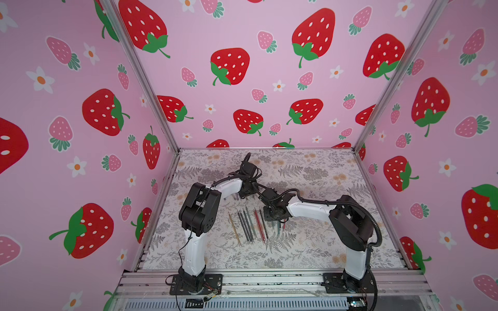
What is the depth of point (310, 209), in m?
0.584
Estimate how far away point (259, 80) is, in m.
0.938
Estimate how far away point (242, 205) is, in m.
0.986
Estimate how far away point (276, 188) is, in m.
1.052
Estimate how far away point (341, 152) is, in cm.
123.2
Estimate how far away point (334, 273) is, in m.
0.772
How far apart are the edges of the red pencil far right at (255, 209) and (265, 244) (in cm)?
17.6
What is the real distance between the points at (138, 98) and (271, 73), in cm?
64.2
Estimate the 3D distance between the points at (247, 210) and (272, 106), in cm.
58.1
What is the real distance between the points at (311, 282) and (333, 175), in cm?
58.9
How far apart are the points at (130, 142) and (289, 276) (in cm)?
89.0
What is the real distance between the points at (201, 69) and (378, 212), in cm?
112.1
